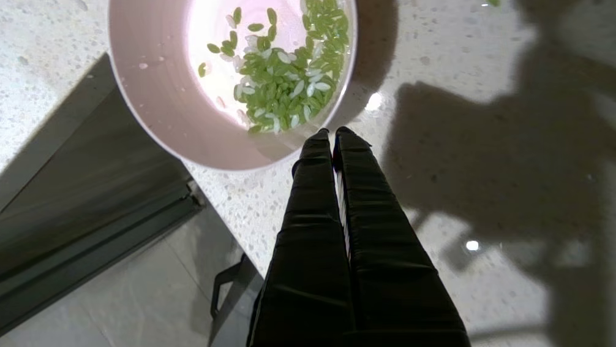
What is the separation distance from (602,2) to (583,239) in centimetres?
9.8

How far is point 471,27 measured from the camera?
16.9cm

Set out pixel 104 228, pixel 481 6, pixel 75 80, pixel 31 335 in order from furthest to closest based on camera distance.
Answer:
pixel 31 335
pixel 104 228
pixel 75 80
pixel 481 6

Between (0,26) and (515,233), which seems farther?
(0,26)

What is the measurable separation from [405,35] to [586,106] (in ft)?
0.264

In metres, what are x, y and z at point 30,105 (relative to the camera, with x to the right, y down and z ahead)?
(-0.191, -0.047, 0.270)

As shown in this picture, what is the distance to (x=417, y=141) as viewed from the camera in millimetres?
190

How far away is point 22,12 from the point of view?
251 mm

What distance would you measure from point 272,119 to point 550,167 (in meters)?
0.131

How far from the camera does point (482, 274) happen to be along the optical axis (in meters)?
0.195

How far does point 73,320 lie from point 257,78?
2220mm

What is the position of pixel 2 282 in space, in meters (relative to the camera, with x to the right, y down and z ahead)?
(-0.607, 0.216, 0.787)

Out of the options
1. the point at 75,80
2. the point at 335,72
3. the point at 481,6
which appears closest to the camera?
the point at 481,6

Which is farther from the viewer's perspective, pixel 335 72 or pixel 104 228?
pixel 104 228

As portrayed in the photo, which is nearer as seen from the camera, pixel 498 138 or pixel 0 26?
pixel 498 138

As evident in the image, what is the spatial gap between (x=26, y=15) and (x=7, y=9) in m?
0.017

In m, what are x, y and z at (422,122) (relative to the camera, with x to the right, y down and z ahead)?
(0.054, -0.024, 0.187)

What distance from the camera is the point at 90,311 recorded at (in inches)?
73.94

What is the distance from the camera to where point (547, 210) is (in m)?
0.178

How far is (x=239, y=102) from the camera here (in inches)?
8.46

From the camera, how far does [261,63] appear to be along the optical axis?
7.96 inches

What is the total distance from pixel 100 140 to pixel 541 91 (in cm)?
37.0

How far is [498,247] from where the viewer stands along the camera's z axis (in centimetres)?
18.9
